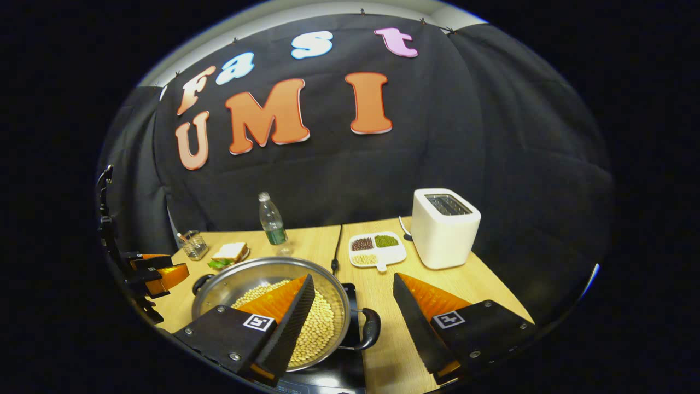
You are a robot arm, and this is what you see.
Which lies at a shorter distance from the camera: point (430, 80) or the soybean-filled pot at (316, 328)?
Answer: The soybean-filled pot at (316, 328).
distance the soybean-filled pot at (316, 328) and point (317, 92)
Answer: ~0.701 m.
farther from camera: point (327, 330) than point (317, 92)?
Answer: No.
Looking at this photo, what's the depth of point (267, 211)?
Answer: ~0.426 m.
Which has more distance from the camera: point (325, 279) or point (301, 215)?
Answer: Point (301, 215).
